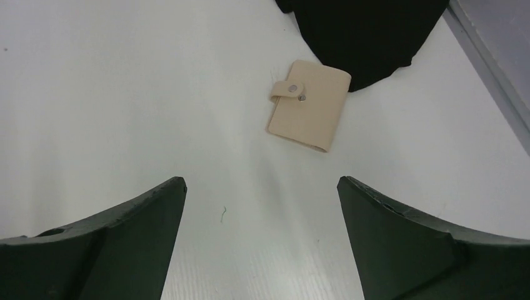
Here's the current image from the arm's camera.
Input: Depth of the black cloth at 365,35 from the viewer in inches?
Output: Its depth is about 14.1 inches.
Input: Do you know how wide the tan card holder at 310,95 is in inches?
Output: 3.3 inches wide.
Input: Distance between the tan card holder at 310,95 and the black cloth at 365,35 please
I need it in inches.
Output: My estimate is 4.8 inches.
